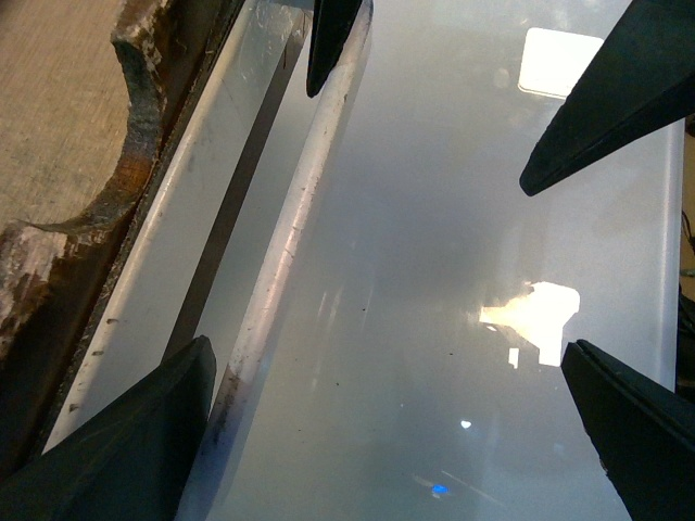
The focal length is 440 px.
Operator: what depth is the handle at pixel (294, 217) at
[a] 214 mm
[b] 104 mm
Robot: b
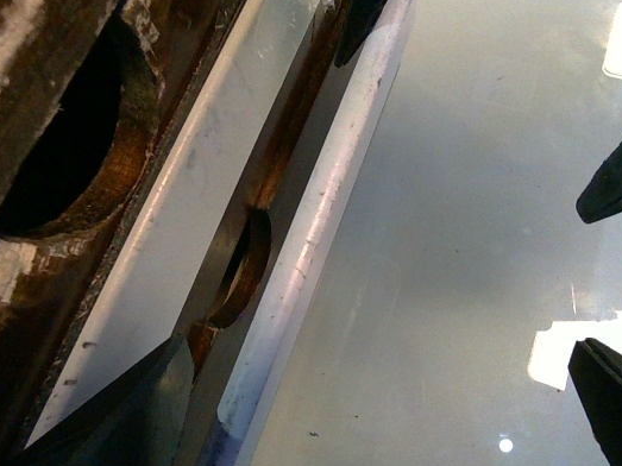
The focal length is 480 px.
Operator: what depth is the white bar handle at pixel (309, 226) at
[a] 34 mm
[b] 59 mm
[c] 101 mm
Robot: c
